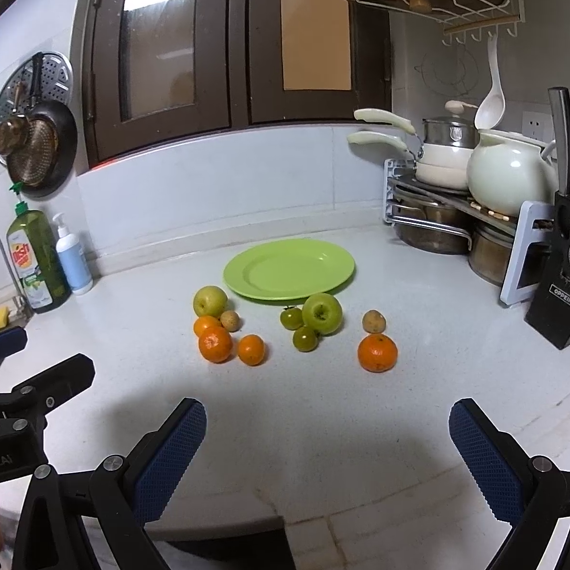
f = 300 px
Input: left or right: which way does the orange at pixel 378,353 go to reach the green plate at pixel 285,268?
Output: left
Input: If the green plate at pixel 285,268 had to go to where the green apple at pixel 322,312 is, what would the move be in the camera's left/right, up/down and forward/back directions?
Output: right: 0.068 metres, down: 0.075 metres, back: 0.161 metres
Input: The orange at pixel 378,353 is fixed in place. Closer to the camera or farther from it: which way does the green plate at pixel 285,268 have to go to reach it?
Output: closer
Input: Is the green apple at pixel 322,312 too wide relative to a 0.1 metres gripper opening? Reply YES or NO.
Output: NO
